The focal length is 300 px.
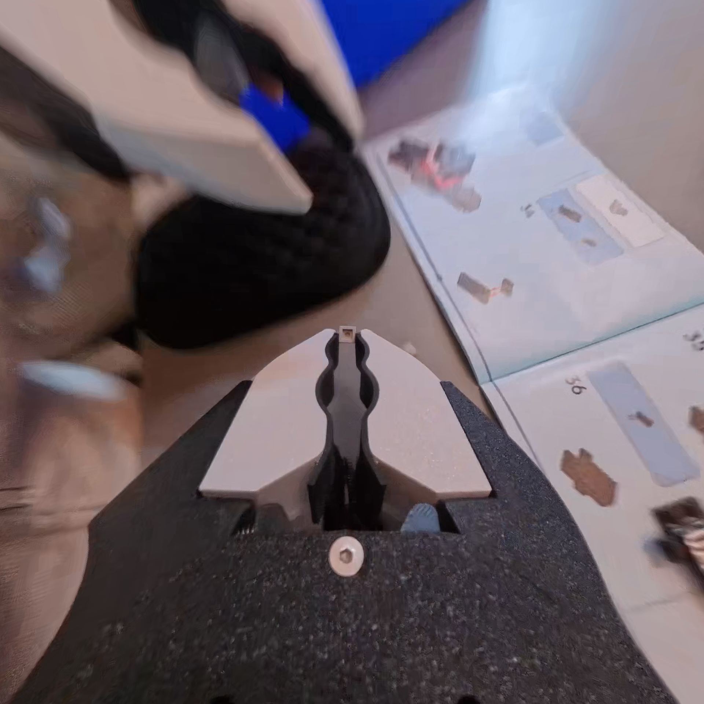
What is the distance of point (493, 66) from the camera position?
0.23 metres

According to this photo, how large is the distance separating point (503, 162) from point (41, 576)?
12.96 inches

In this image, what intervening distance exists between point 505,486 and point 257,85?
15.4 cm

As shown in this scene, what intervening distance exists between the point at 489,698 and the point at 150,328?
0.735ft

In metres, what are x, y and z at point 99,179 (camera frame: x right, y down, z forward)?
(-0.143, -0.098, 0.168)

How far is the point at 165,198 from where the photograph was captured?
24.3 centimetres

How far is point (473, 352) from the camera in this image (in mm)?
160

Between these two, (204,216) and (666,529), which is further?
(204,216)

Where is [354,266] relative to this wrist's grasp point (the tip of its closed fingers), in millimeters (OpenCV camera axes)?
(3, -43, 31)

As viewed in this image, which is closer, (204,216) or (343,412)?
(343,412)

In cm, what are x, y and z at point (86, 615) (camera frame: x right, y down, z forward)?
(-4.1, 4.1, 4.6)

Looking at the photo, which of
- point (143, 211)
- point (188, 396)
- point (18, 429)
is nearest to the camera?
point (18, 429)

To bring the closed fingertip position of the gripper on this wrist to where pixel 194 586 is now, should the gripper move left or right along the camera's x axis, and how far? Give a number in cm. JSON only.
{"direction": "left", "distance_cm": 2.3}

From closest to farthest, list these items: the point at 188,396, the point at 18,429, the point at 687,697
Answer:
1. the point at 687,697
2. the point at 18,429
3. the point at 188,396

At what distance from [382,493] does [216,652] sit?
0.04 m

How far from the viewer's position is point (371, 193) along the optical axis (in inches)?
7.48

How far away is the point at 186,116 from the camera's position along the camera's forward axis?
7.6 centimetres

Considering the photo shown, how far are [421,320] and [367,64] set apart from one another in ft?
0.71

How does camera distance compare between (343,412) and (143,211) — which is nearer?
(343,412)

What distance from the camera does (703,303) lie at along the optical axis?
0.15 m

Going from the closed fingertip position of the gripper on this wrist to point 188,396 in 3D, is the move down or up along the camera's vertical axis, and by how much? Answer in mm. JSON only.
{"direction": "down", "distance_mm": 37}

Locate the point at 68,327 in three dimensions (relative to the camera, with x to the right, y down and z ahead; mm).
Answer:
(-166, -14, 173)

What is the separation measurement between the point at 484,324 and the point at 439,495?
124 mm

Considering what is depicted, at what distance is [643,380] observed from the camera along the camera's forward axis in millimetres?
141

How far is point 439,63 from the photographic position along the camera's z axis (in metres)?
0.24

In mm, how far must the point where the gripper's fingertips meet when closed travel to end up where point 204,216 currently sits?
148

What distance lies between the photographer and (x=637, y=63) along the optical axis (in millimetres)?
202
